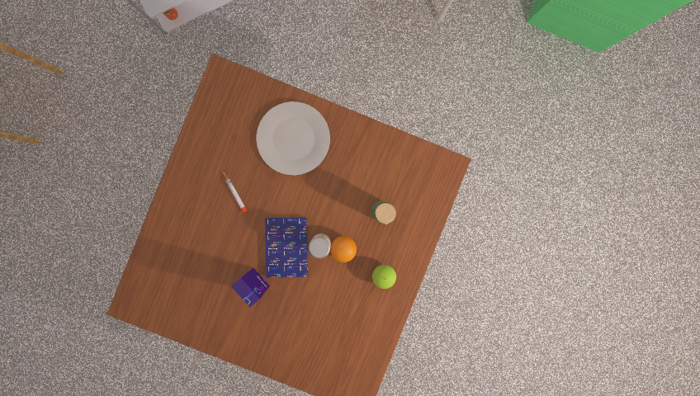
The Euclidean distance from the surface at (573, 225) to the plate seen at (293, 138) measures one hundred sixty-six centimetres.
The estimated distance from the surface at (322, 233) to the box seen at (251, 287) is twenty-nine centimetres.
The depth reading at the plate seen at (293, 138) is one hundred thirty-nine centimetres.
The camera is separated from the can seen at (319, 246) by one hundred twenty-eight centimetres.
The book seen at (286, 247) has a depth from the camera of one hundred thirty-eight centimetres.
